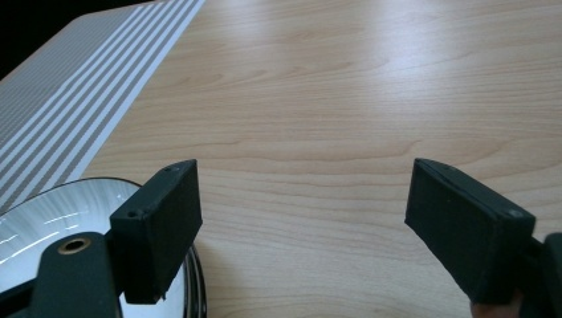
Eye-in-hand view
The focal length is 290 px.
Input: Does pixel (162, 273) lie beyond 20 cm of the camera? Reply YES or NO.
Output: NO
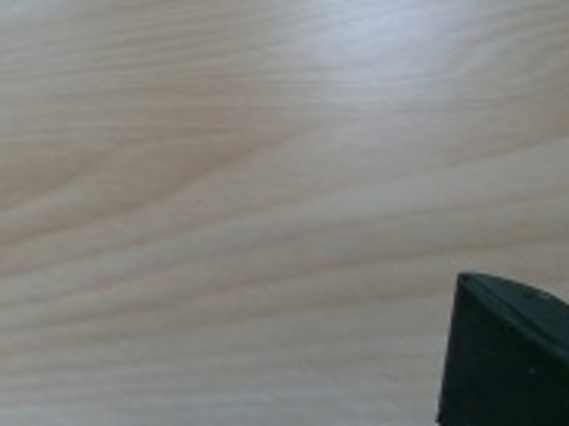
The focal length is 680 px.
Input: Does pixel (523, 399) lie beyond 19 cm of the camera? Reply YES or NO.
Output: NO
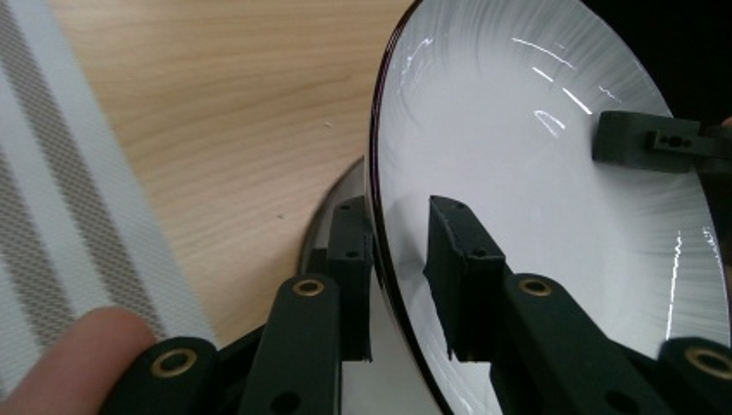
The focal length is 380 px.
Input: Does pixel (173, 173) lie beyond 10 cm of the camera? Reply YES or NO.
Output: YES
